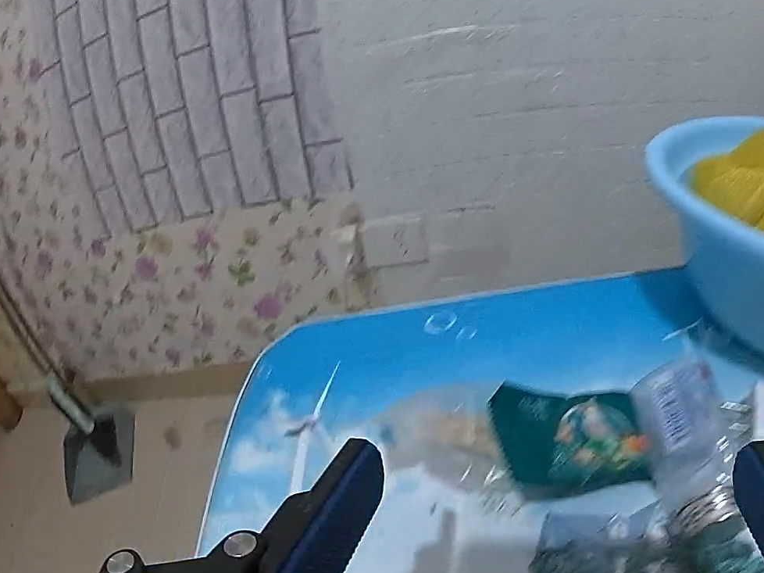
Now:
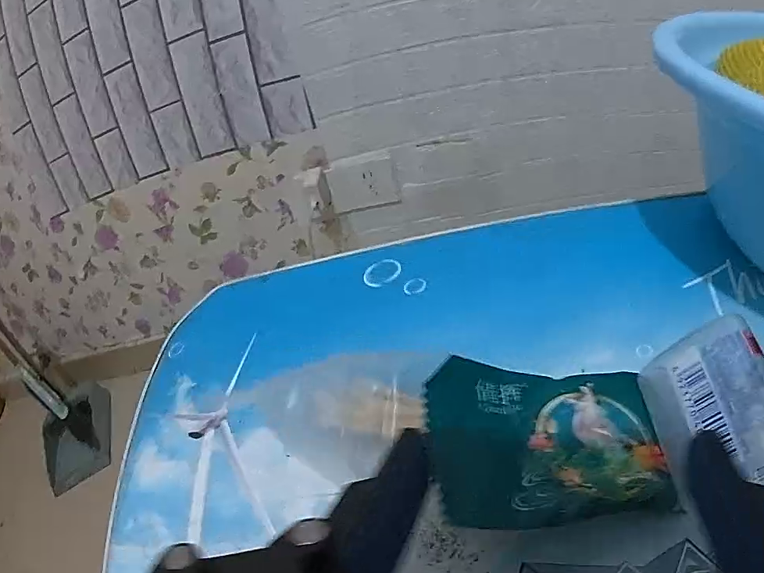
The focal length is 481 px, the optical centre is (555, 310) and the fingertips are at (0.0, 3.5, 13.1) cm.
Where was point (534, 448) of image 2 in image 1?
[558, 441]
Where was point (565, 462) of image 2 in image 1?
[578, 449]
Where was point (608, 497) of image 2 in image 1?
[607, 470]
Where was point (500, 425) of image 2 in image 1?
[536, 427]
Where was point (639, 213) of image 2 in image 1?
[634, 282]
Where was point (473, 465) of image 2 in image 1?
[521, 453]
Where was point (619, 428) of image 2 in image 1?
[614, 426]
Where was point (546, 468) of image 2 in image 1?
[566, 453]
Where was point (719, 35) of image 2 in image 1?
[698, 143]
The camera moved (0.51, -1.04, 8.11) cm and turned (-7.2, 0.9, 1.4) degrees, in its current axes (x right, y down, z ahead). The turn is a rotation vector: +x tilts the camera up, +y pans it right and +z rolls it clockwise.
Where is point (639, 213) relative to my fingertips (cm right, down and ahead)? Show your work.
In image 1: (634, 282)
Lens distortion: small
With the camera's turn undone = (634, 282) rotated by (7.2, -0.9, -1.4) degrees = (626, 219)
Disparity in x = 626 − 639 = -13 px
Pixels from centre = 626 − 555 = 71 px
Depth = (focal length × move right − pixels from centre × move ahead) ÷ disparity = (481 × 0.51 − 71 × 8.11) ÷ (-13) = (245.31 − 575.81) ÷ (-13) = -330.5 ÷ (-13) = 25.4 cm
Right of the camera ≈ 4.6 cm
Down from the camera ≈ -5.3 cm
From the fingertips = (right, down, depth) − fingertips = (4.6, -5.3, 25.4) − (0.0, 3.5, 13.1) = (4.6, -8.8, 12.3) cm
Between the fingers? no
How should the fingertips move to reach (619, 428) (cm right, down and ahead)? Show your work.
In image 1: (614, 426)
Lens distortion: small
With the camera's turn undone = (614, 426) rotated by (7.2, -0.9, -1.4) degrees = (607, 362)
Disparity in y = 362 − 428 = -66 px
Pixels from centre = 362 − 310 = 52 px
Depth = (focal length × move down − pixels from centre × move ahead) ÷ disparity = (481 × (-1.04) − 52 × 8.11) ÷ (-66) = (-500.24 − 421.72) ÷ (-66) = -921.96 ÷ (-66) = 14.0 cm
Right of the camera = (x − centre x) × depth ÷ focal length = (619 − 555) × 14.0 ÷ 481 = 1.9 cm
Down from the camera = (y − centre y) × depth ÷ focal length = (428 − 310) × 14.0 ÷ 481 = 3.4 cm
From the fingertips = (right, down, depth) − fingertips = (1.9, 3.4, 14.0) − (0.0, 3.5, 13.1) = (1.9, -0.1, 0.9) cm
Between the fingers? maybe
